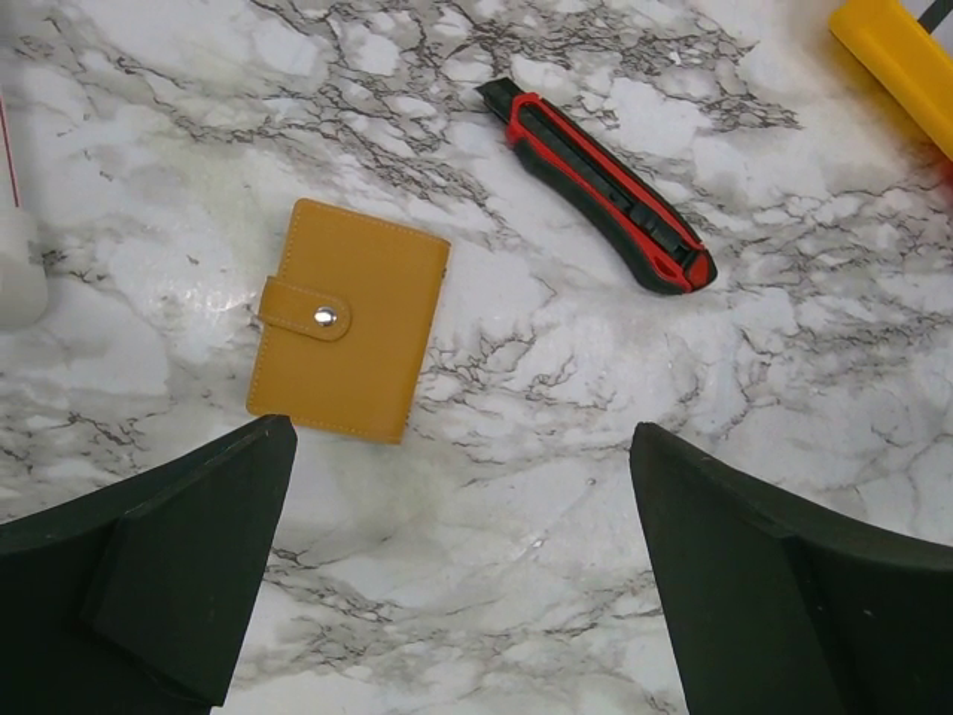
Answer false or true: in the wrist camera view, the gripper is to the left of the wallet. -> false
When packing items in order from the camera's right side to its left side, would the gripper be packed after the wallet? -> no
